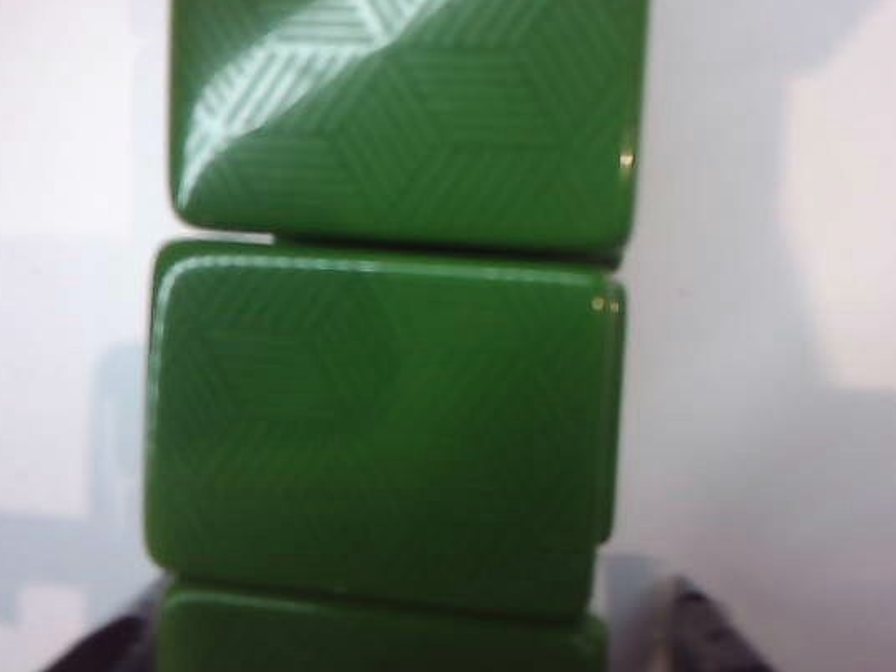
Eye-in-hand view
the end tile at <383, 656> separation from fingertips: 2.5 centimetres
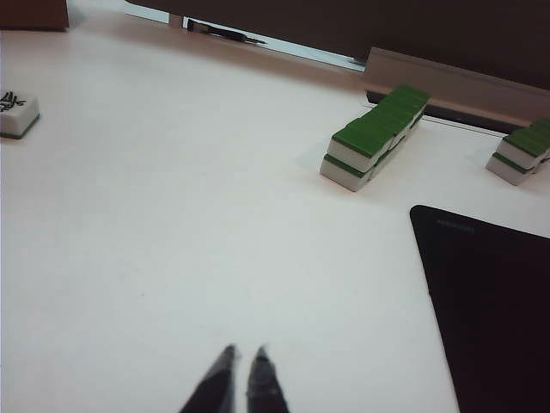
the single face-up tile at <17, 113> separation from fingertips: 32.6 centimetres
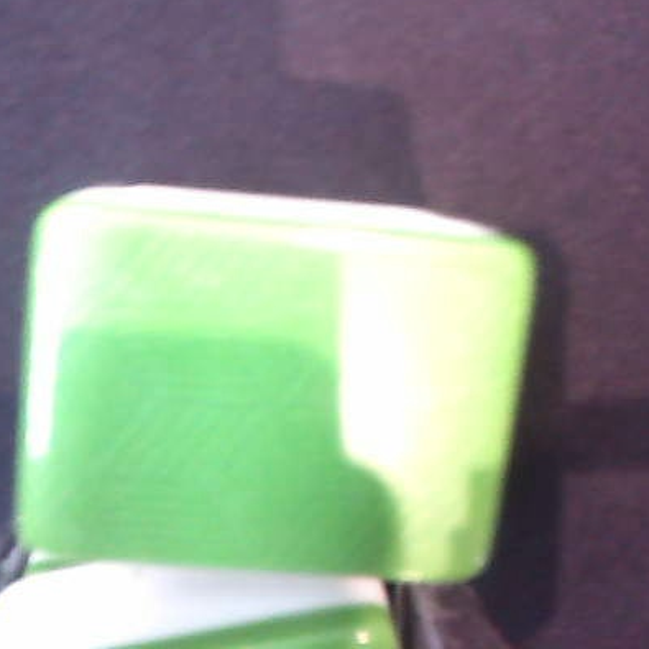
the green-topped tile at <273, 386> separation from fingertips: 3.9 centimetres
